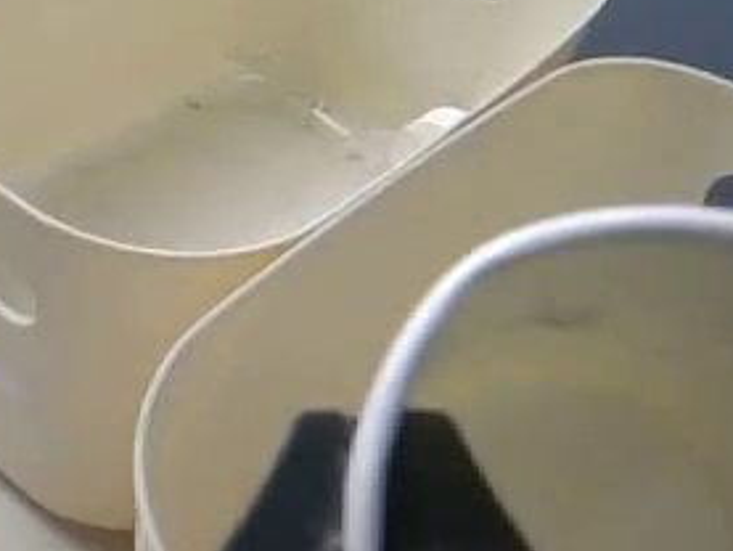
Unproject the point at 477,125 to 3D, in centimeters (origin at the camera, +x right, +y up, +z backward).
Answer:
(3.1, 4.2, -36.0)

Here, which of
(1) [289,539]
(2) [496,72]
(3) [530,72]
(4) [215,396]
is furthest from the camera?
(2) [496,72]

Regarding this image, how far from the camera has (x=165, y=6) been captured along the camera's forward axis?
512 mm

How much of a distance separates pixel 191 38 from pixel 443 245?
204 millimetres

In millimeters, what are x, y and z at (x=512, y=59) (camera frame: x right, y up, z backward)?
(53, 79, -471)

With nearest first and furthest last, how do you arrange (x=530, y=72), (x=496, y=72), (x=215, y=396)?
(x=215, y=396), (x=530, y=72), (x=496, y=72)

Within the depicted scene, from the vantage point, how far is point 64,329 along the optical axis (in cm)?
33.1

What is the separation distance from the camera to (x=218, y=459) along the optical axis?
0.33m

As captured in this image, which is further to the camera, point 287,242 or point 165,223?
point 165,223

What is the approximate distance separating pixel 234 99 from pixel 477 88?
11.8cm

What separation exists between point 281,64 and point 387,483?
470mm

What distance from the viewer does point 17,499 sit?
415mm

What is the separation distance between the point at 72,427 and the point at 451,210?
121 mm

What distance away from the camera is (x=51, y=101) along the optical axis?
48.7cm

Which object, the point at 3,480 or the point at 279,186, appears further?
the point at 279,186

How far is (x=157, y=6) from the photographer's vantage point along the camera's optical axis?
0.51 metres

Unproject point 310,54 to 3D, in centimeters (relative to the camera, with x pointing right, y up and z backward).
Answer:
(-2.4, 9.4, -55.1)

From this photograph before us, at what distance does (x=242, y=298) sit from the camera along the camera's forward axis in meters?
0.30

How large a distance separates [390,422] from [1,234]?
22.3 cm

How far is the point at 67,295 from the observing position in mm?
320

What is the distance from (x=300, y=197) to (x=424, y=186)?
0.18 metres

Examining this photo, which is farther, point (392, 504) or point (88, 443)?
point (88, 443)

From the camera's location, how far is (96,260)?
308 mm
